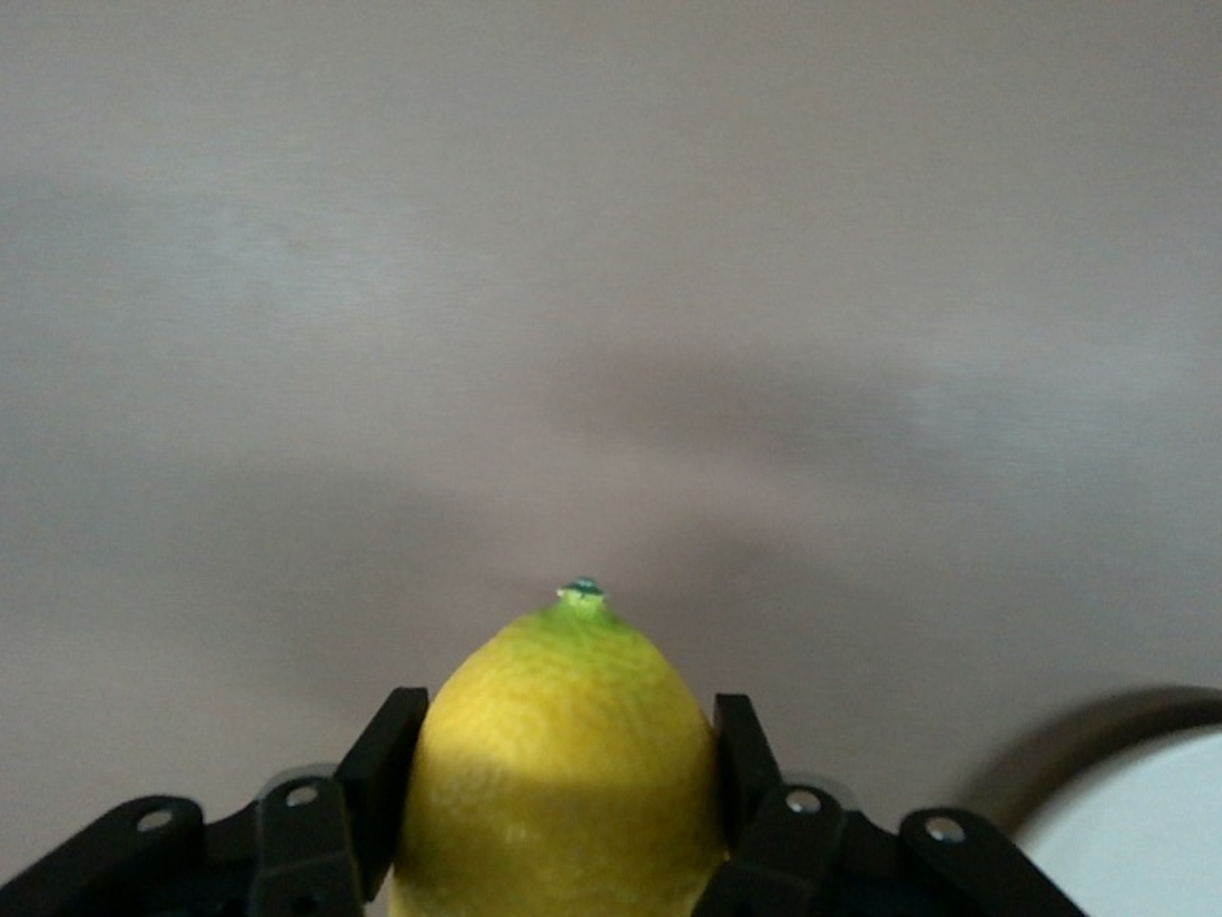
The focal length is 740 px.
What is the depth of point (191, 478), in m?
0.25
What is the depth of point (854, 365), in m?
0.25
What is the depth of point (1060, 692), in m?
0.28
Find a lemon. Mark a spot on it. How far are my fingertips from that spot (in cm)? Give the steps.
Where the fingertips would meet: at (570, 746), depth ≈ 16.4 cm
Lemon: at (562, 788), depth ≈ 11.3 cm
Forward = object depth - fingertip depth = 11.3 - 16.4 = -5.1 cm
Right of the fingertips ≈ 0.2 cm
Down from the fingertips ≈ -1.3 cm
Straight-line distance = √(forward² + right² + down²) = √((-5.1)² + 0.2² + (-1.3)²) = 5.3 cm
